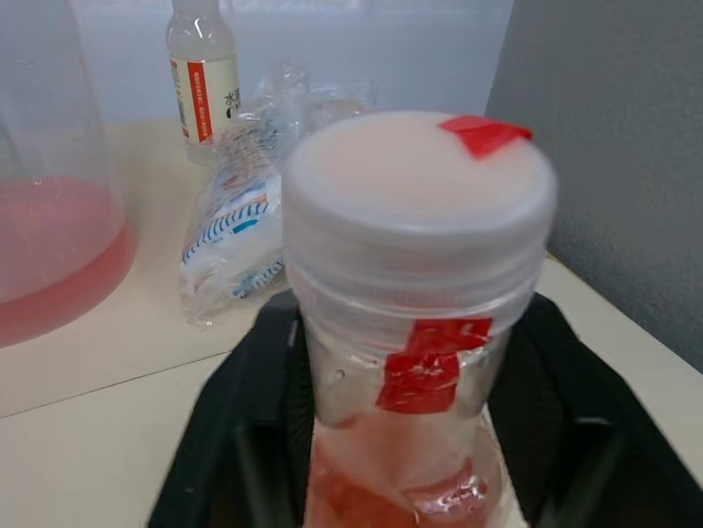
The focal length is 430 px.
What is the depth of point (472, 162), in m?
0.06
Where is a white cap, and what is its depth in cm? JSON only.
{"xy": [467, 259], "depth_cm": 5.4}
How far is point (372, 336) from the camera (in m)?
0.06
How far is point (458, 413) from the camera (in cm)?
7.5
